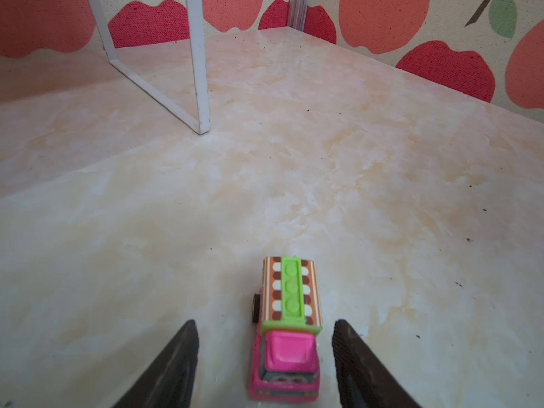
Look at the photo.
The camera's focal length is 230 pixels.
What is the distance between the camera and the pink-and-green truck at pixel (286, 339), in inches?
3.6 in
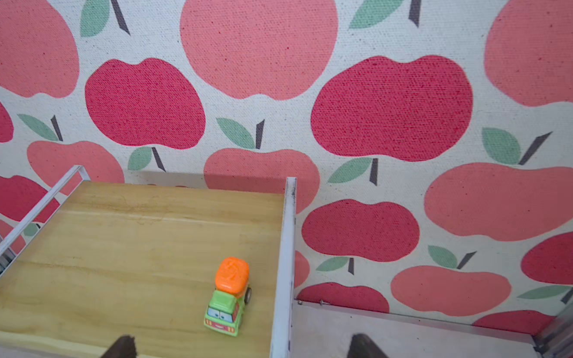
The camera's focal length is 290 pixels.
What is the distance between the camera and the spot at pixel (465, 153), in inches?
16.5 in
